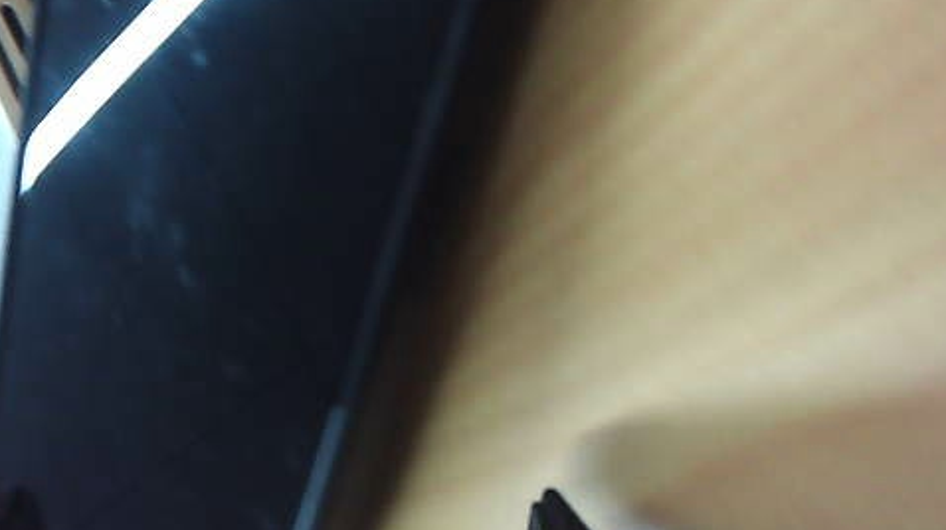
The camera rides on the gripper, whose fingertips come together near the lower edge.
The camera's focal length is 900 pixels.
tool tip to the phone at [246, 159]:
4.4 cm
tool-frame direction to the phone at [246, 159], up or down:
up
